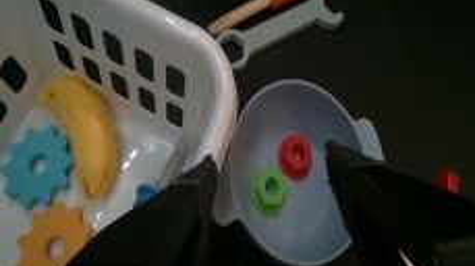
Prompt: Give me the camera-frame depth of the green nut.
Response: The green nut sits 27.9 centimetres from the camera.

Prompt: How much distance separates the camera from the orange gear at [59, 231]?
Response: The estimated depth of the orange gear at [59, 231] from the camera is 24.4 centimetres.

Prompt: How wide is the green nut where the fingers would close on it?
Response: The green nut is roughly 2.6 centimetres across.

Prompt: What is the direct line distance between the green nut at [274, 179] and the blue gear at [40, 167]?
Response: The distance separating the green nut at [274, 179] and the blue gear at [40, 167] is roughly 19.0 centimetres.

